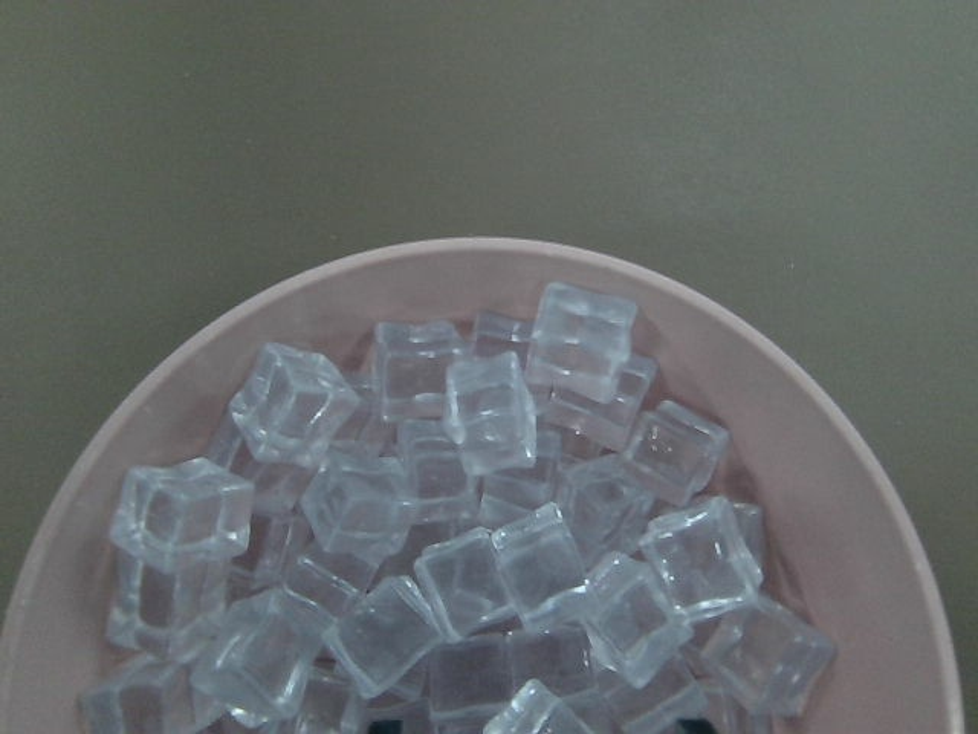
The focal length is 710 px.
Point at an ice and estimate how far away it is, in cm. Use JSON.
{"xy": [181, 516], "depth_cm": 16.5}
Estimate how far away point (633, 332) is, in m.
0.186
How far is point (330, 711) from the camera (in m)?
0.180
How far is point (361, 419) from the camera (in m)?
0.191
